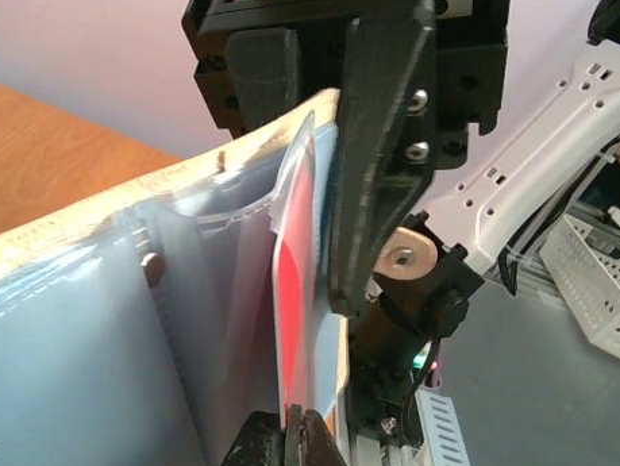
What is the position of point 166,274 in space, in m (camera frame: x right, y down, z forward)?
(-0.027, 0.008, 0.100)

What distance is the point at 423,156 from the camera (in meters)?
0.168

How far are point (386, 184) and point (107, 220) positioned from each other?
0.102m

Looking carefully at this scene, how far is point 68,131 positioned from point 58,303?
627 millimetres

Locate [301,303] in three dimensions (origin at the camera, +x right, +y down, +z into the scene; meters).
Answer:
(-0.002, 0.015, 0.111)

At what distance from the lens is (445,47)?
0.545 feet

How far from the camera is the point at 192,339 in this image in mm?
106

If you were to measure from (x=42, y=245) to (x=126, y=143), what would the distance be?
637 millimetres

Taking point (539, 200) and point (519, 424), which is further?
point (519, 424)

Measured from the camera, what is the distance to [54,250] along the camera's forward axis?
78 millimetres

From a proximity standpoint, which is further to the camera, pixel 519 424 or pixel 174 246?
pixel 519 424

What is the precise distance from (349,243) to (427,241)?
30.7 centimetres

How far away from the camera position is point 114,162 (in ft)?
2.037

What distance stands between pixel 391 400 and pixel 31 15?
61.4 cm

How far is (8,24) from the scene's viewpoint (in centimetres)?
64.5

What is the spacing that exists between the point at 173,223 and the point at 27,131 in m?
0.593

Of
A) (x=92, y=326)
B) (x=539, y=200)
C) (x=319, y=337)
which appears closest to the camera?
(x=92, y=326)

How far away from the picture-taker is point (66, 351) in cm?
7.9

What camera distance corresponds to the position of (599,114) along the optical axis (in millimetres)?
397

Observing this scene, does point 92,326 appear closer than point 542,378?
Yes

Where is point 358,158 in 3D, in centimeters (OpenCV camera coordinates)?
(1.2, -1.8, 13.4)

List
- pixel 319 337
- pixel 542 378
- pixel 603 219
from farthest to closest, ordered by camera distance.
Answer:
pixel 603 219
pixel 542 378
pixel 319 337

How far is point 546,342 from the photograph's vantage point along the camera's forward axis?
71.2 centimetres
